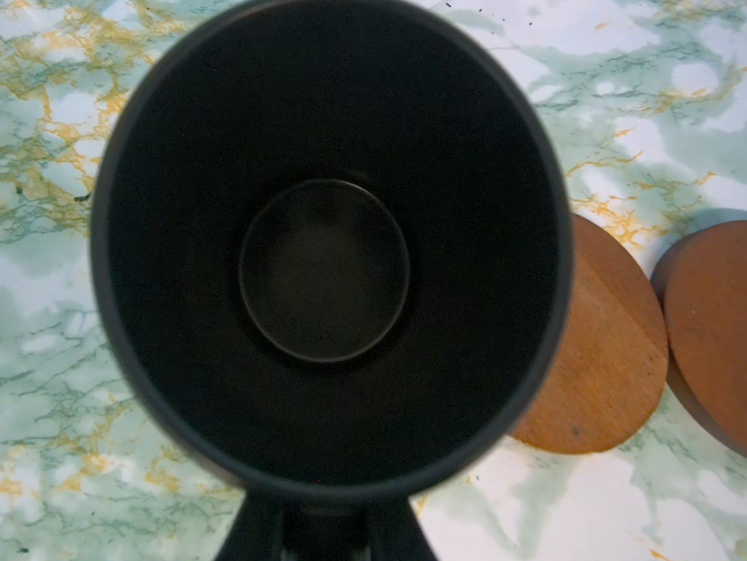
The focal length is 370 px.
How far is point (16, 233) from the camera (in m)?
0.21
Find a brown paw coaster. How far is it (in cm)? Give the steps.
Position in the image: (600, 395)
Edge pixels: (576, 453), (631, 256)
Span in pixels = √((631 - 576)² + (453 - 256)²) = 205 px
Real span ≈ 9.3 cm
Distance from the camera = focal length × real span / span in pixels = 370 × 9.3 / 205 = 16.8 cm
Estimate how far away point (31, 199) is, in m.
0.22
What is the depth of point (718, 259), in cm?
18.6
